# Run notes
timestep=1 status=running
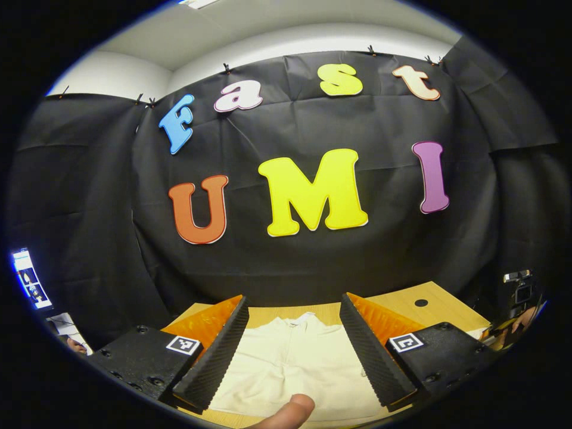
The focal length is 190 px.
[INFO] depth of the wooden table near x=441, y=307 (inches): 15.9
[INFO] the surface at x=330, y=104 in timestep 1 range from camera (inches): 22.9
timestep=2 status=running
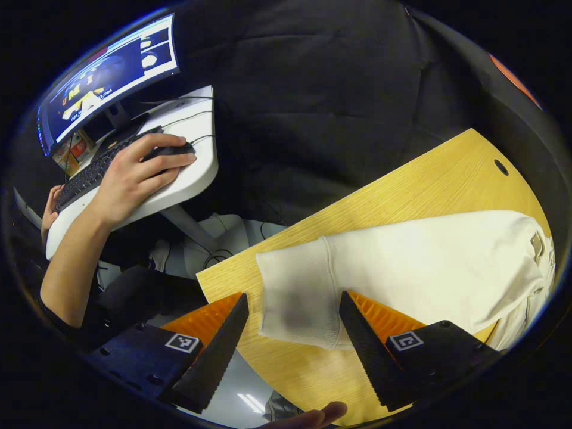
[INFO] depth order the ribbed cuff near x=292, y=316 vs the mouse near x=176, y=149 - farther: mouse
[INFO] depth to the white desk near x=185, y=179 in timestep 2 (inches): 8.2
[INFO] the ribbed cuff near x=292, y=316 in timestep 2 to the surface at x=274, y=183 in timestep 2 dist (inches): 31.3
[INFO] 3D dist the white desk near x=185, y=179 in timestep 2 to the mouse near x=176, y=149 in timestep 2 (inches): 2.3
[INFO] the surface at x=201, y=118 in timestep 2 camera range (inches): 12.2
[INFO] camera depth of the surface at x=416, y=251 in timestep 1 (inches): 21.5
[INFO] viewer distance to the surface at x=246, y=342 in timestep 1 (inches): 16.6
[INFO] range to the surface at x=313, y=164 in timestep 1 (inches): 23.0
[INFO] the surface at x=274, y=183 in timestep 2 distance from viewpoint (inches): 34.9
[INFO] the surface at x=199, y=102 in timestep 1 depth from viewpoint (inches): 26.9
